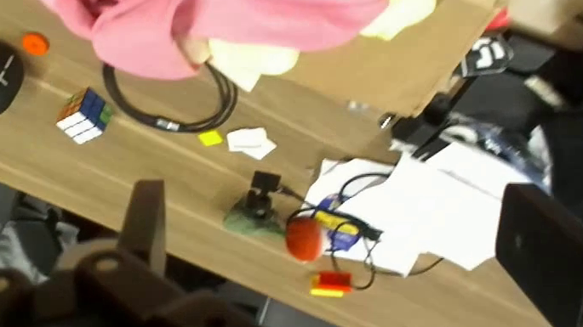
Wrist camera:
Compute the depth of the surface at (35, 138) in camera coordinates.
1.091 m.
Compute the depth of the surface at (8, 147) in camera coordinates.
1.114 m.
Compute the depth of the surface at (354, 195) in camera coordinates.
1.104 m.
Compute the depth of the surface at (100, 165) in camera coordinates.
1.136 m.
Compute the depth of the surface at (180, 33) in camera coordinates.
0.423 m.
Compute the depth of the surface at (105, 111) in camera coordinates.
1.004 m.
